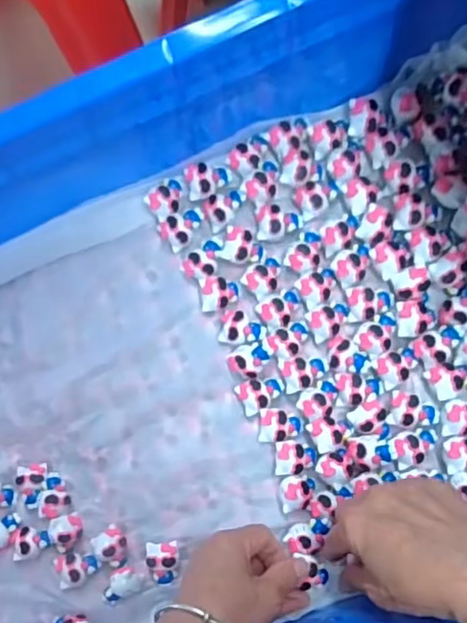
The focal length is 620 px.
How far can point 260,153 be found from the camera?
0.515 metres

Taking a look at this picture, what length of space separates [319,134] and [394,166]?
6.0cm

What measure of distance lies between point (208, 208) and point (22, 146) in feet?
0.476

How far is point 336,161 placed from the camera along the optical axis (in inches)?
19.59

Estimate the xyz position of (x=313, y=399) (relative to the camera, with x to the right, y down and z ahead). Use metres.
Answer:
(0.058, 0.067, 0.450)

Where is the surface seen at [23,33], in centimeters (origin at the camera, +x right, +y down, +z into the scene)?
(-36.1, -45.1, 116.5)

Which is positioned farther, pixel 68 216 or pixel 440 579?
pixel 68 216

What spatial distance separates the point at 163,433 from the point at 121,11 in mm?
554

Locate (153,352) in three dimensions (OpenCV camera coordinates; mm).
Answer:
(-64, 36, 489)

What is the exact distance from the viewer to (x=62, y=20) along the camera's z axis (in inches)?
30.15

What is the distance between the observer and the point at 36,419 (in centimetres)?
48.0

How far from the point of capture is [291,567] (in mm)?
403

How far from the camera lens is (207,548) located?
1.244 feet

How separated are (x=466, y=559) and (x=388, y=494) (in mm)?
62

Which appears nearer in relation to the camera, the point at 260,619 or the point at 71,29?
the point at 260,619

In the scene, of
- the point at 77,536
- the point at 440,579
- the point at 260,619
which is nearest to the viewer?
the point at 440,579

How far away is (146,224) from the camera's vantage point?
0.520 meters

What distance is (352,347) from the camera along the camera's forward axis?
0.465 metres

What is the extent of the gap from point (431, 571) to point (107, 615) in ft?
0.861

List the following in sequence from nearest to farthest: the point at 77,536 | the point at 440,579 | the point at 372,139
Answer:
the point at 440,579 → the point at 77,536 → the point at 372,139

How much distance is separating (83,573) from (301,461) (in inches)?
7.40

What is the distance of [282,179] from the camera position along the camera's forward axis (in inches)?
19.83
